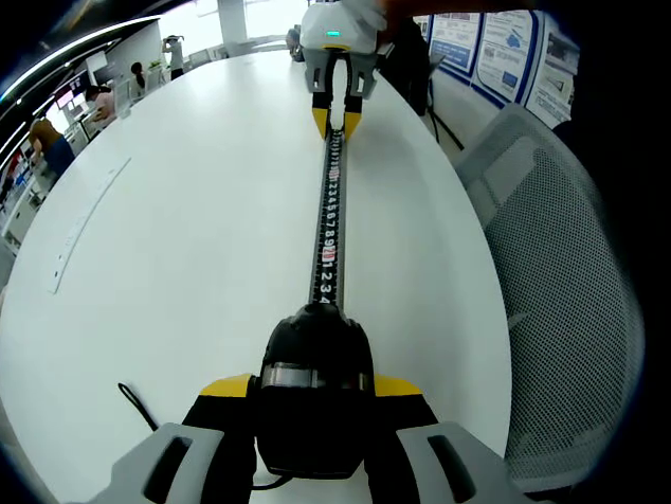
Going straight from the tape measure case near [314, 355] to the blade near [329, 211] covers 15cm.
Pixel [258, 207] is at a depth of 21cm.
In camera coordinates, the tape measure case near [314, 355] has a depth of 8cm.
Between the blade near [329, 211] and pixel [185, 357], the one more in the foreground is pixel [185, 357].
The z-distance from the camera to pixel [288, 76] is 53cm.
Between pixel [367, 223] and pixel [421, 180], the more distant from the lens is pixel [421, 180].
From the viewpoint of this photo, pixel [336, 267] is 17cm away.
